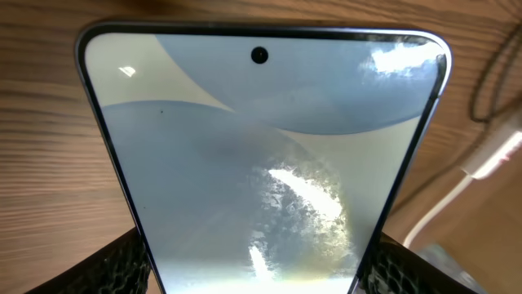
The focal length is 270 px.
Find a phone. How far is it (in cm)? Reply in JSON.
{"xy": [263, 118], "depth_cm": 6.3}
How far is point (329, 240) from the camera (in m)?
0.08
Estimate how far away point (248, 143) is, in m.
0.07
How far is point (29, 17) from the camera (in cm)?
10.8
